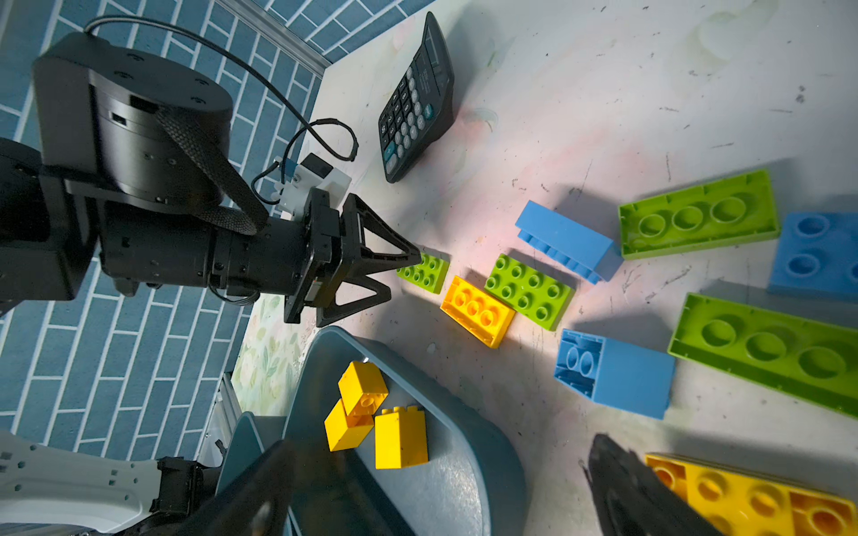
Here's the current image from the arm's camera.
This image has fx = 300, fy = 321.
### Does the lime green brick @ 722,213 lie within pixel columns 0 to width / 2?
No.

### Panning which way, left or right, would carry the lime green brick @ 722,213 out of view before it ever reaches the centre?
Left.

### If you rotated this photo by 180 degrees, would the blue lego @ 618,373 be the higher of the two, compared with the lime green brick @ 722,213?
Yes.

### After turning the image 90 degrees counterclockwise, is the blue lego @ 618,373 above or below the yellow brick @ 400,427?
Above.

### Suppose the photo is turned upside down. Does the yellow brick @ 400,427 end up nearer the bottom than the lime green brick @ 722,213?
No.

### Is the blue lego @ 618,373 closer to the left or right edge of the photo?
Right.

